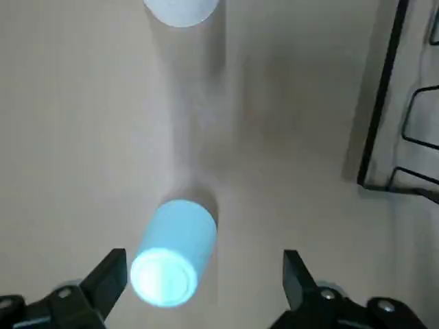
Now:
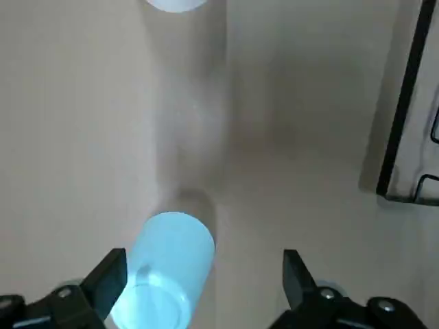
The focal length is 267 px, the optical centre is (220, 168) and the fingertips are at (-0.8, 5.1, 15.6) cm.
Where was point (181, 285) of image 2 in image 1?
[189, 260]
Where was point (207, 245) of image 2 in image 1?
[210, 228]
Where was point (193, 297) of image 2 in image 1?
[199, 269]
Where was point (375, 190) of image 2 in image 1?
[355, 181]
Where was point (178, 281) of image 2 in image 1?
[186, 256]
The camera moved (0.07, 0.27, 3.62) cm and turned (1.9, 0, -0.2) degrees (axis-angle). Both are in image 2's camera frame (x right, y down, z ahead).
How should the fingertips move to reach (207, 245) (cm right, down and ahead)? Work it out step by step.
Same point in image 1: (210, 228)
Lens distortion: small
With the camera's turn undone = (210, 228) rotated by (-1.9, 0, 0.2) degrees = (210, 237)
Disparity in y = 237 - 245 = -8 px, too small to triangulate
Depth by eye: about 23.0 cm
Right of the camera = (x - centre x) * depth / focal length = (207 - 220) * 23.0 / 267 = -1.1 cm
Down from the camera = (y - centre y) * depth / focal length = (245 - 168) * 23.0 / 267 = 6.6 cm
From the fingertips = (right, down, depth) - fingertips = (-1.1, 6.6, 23.0) - (-0.8, 5.1, 15.6) = (-0.3, 1.5, 7.4) cm
Between the fingers? no
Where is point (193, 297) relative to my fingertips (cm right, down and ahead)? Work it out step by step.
Same point in image 1: (199, 269)
Lens distortion: small
With the camera's turn undone = (199, 269) rotated by (-1.9, 0, 0.2) degrees = (198, 279)
Disparity in y = 279 - 297 = -18 px
Pixels from centre = 279 - 168 = 111 px
Depth = (focal length * move down - pixels from centre * move ahead) / disparity = (267 * 0.27 - 111 * 3.62) / (-18) = (72.09 - 401.82) / (-18) = -329.73 / (-18) = 18.3 cm
Right of the camera: about -1.9 cm
Down from the camera: about 9.0 cm
From the fingertips = (right, down, depth) - fingertips = (-1.9, 9.0, 18.3) - (-0.8, 5.1, 15.6) = (-1.1, 3.9, 2.7) cm
Between the fingers? no
